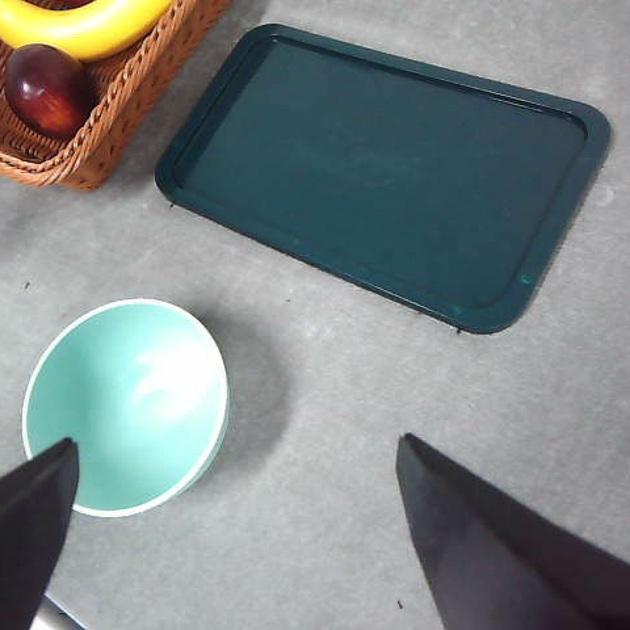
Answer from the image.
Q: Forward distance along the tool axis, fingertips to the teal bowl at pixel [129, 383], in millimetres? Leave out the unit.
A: 234
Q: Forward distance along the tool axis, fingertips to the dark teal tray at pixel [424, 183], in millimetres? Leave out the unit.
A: 277
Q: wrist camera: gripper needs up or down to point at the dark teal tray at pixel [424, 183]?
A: up
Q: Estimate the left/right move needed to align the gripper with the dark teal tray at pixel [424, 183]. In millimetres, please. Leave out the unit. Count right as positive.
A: +119
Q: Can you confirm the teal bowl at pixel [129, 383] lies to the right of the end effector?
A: nope
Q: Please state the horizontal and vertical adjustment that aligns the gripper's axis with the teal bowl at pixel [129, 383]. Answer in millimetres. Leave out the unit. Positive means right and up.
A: (-70, -108)
